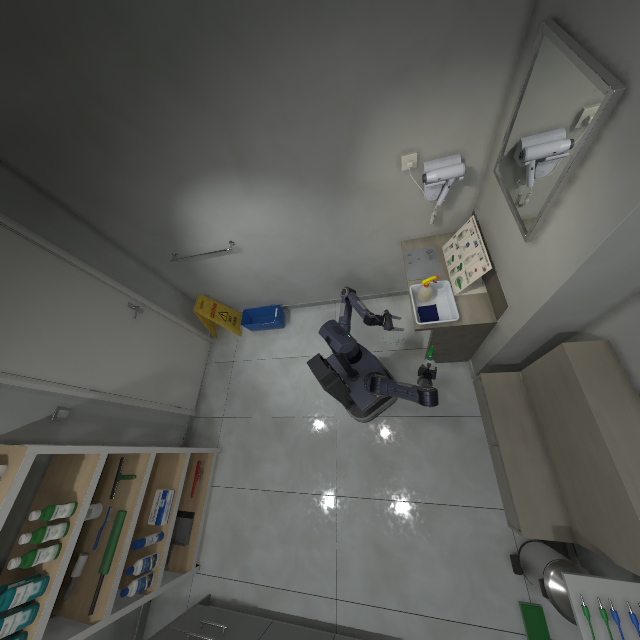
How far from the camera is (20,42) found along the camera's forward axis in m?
1.057

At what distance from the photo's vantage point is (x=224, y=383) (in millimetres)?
2803

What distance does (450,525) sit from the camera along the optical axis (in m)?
1.778

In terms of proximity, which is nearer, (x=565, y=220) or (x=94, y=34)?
(x=565, y=220)

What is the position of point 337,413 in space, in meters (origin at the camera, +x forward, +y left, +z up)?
(2.326, -0.161, -0.858)

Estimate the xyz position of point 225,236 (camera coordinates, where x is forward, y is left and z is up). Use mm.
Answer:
(2007, 748, 661)

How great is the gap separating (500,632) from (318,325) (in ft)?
8.096

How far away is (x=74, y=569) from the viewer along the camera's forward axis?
1.530 meters

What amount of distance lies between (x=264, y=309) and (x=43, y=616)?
2.383m

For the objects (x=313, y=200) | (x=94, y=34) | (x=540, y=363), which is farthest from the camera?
(x=313, y=200)

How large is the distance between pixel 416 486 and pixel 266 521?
49.52 inches

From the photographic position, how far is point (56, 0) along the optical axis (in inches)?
37.55

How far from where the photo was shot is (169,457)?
83.16 inches

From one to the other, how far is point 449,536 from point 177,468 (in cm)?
209.2

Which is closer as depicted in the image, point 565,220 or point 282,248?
point 565,220

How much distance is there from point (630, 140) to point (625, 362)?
0.905m

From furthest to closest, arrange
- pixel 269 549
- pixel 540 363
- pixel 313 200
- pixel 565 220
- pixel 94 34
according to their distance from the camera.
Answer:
pixel 269 549 → pixel 313 200 → pixel 540 363 → pixel 94 34 → pixel 565 220

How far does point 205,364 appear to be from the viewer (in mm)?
2991

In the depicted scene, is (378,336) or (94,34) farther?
(378,336)

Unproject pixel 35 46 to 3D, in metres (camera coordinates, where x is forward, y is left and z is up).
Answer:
(1.067, 1.198, 1.152)

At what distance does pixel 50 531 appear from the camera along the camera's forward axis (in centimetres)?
126.8

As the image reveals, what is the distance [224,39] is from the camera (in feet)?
3.390

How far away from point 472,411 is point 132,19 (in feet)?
9.625
